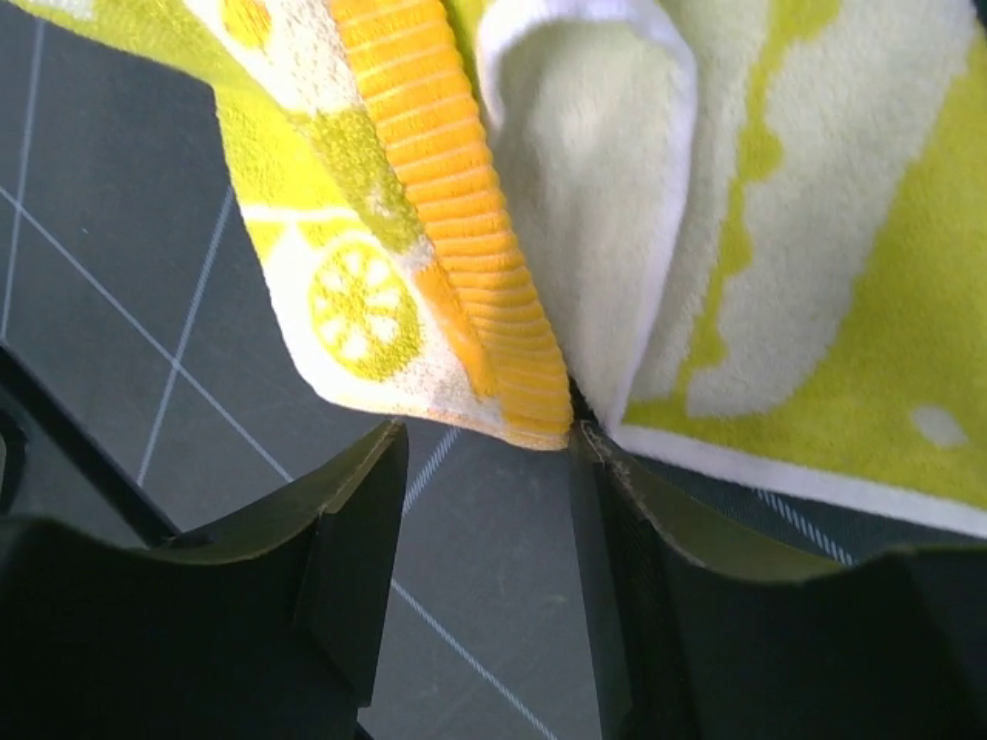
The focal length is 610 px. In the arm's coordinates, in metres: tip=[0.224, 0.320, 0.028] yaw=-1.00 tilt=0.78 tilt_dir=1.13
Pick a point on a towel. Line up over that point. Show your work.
Towel: at (406, 304)
Spot straight below the gripper: (496, 434)
Error right in the image ≈ -0.024 m
Error up in the image ≈ 0.032 m
Image right, in the arm's axes = (cos(yaw), sin(yaw)) = (cos(-1.00), sin(-1.00)) = (0.540, -0.841)
Image up, in the arm's axes = (-sin(yaw), cos(yaw)) = (0.841, 0.540)
Move = error right × image right + error up × image up = -0.024 × (0.540, -0.841) + 0.032 × (0.841, 0.540) = (0.014, 0.037) m
Target = tip + move = (0.224, 0.320) + (0.014, 0.037) = (0.238, 0.357) m
Length of the move = √(0.014² + 0.037²) = 0.040 m
Lined up to begin with (within 0.02 m)? 0.040 ≥ 0.02, so no
